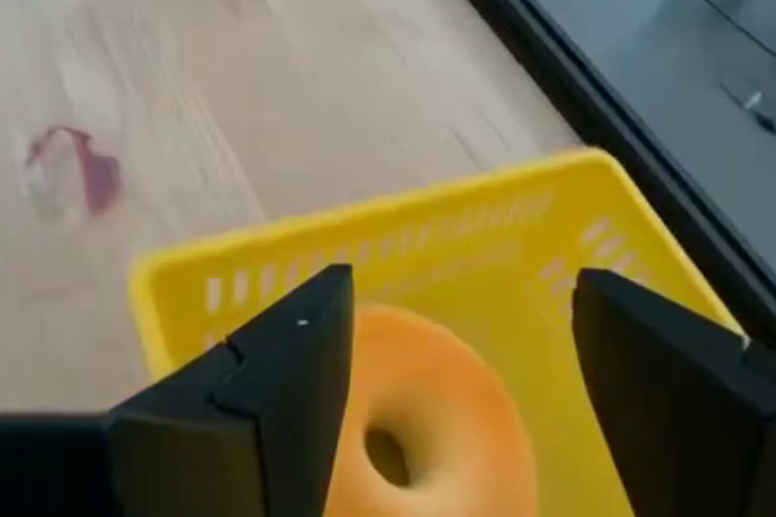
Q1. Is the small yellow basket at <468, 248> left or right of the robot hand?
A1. Right

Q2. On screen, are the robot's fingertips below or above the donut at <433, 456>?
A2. Above

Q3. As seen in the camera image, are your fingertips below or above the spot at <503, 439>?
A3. Above

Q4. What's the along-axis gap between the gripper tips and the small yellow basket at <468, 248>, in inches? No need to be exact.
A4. 3in

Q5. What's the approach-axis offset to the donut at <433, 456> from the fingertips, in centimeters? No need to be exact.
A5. 3cm

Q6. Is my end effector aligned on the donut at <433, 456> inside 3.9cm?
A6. No

